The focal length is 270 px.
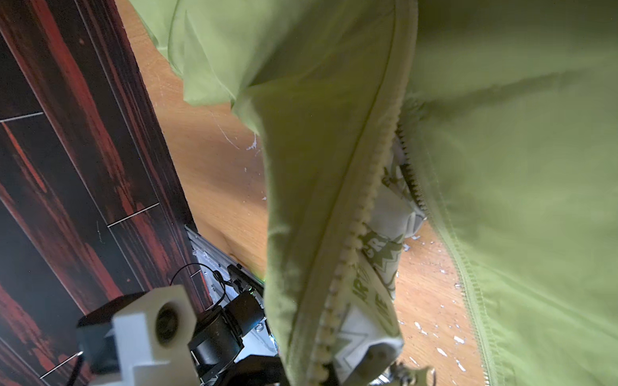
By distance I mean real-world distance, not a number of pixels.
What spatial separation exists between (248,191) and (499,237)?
30.8 cm

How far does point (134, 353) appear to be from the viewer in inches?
5.01

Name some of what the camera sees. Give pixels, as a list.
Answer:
- slider (413, 376)
- zipper (333, 282)

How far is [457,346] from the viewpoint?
9.24 inches

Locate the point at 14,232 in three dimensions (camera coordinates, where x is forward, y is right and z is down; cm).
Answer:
(46.8, -52.7, 6.6)

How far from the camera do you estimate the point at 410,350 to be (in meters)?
0.28

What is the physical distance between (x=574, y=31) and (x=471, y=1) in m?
0.04

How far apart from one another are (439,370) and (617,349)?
14.6cm

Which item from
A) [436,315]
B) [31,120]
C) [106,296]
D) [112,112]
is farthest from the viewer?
[106,296]

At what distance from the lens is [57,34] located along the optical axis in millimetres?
460

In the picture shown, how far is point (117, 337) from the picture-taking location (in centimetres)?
12.7

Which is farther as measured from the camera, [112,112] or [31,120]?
[112,112]

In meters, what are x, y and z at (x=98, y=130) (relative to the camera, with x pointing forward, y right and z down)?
(0.527, -0.416, -0.116)

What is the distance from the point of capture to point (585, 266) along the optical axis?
5.77 inches

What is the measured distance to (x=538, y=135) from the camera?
0.411 feet

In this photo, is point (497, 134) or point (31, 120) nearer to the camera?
point (497, 134)

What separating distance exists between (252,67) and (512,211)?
0.19 m

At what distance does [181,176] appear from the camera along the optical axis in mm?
571
